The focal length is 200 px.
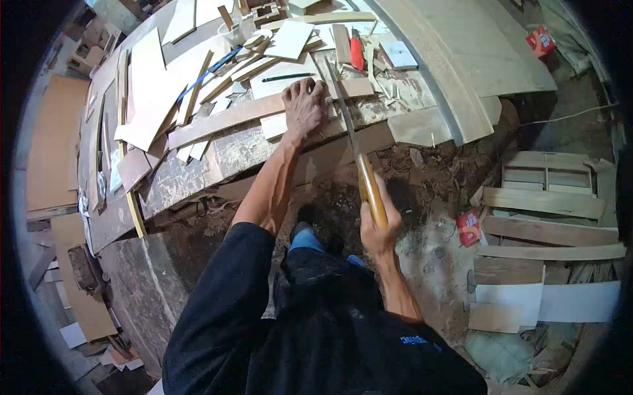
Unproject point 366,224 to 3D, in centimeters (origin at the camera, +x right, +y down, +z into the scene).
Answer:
(7.4, 4.8, 33.9)

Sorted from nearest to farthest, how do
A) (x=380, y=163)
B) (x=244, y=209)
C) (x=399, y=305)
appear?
(x=244, y=209) → (x=399, y=305) → (x=380, y=163)

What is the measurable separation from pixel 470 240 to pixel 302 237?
141.3cm

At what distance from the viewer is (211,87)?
0.447 metres

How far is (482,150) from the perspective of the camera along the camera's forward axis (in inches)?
51.88

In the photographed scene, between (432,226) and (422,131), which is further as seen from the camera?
(432,226)

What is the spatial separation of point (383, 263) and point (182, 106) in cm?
63.8

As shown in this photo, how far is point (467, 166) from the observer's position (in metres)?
1.334

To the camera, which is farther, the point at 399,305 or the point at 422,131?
the point at 422,131

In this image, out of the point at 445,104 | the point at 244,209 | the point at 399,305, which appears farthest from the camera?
the point at 445,104

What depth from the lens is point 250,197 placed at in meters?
0.298

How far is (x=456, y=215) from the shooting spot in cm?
136.1

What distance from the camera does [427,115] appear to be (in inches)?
18.20

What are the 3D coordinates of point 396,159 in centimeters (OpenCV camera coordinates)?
(50.6, -25.6, 133.5)

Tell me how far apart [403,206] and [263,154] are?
1.166m

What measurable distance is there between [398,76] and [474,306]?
2220mm

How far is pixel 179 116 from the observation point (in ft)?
1.417

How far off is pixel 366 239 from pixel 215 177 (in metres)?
0.384

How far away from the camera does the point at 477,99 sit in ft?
1.432

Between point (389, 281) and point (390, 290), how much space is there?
21 mm

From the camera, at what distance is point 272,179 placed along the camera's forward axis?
0.321m

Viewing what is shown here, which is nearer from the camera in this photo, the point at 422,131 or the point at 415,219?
the point at 422,131

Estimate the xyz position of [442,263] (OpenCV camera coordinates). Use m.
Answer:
(0.941, 0.533, 1.348)
